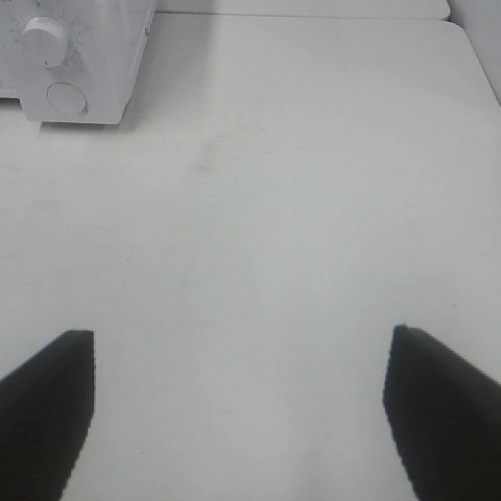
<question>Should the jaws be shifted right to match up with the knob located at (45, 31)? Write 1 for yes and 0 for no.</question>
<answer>0</answer>
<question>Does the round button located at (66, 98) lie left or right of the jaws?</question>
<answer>Looks like left.</answer>
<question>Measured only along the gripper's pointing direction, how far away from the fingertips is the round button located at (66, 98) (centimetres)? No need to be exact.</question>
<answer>40 centimetres ahead.</answer>
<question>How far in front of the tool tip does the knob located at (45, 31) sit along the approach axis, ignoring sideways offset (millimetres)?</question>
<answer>345 millimetres.</answer>
